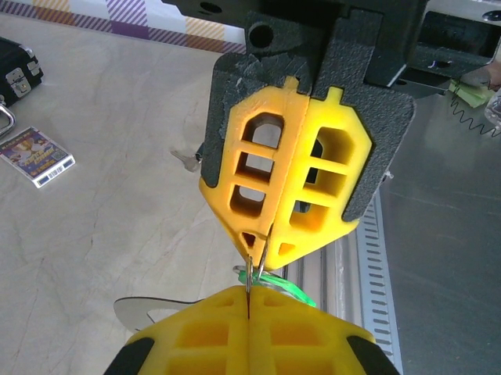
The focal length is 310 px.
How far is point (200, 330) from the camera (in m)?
0.072
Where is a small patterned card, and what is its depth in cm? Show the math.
Pixel: (32, 152)
Edge pixels: (22, 172), (49, 139)
Apparent size = sqrt((49 - 22)**2 + (172 - 139)**2) = 43 px
Actual size ~ 6.0 cm
Depth = focal length * actual size / apparent size = 310 * 6.0 / 43 = 43.3 cm
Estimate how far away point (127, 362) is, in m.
0.057
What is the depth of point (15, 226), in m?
0.372
